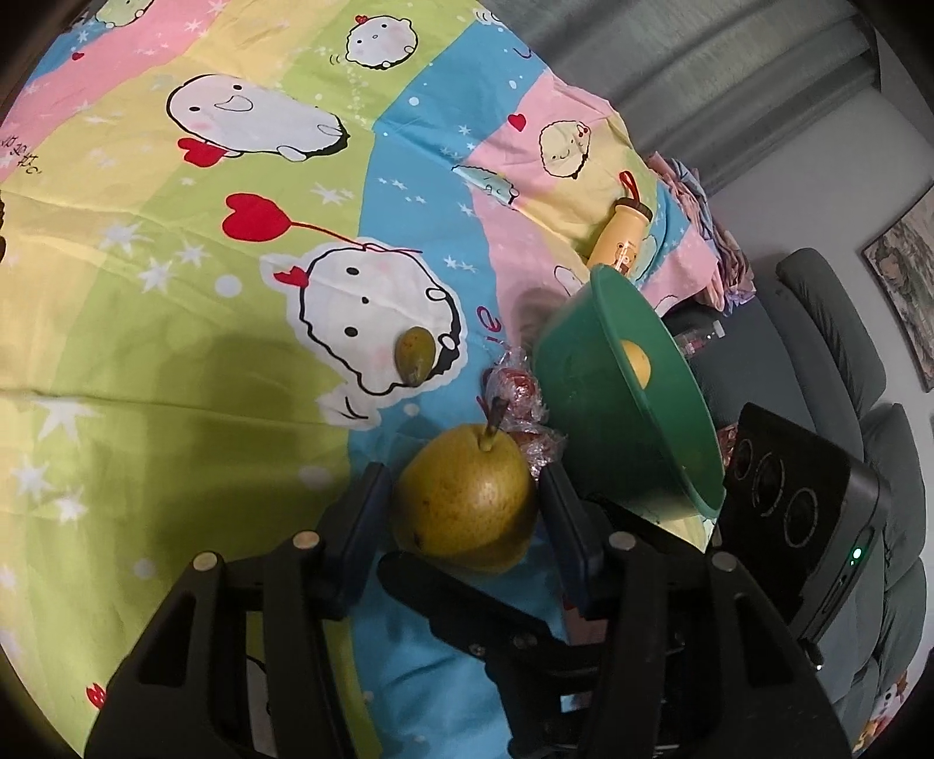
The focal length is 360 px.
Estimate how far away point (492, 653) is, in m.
0.07
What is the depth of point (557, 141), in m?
0.38
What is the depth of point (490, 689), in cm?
11.0
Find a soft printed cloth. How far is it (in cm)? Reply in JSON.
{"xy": [175, 351], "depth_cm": 9.9}
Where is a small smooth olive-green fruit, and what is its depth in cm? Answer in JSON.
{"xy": [414, 354], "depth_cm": 16.8}
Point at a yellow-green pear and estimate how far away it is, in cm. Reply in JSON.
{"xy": [467, 505], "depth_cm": 9.6}
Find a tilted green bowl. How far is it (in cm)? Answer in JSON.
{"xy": [589, 421], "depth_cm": 18.5}
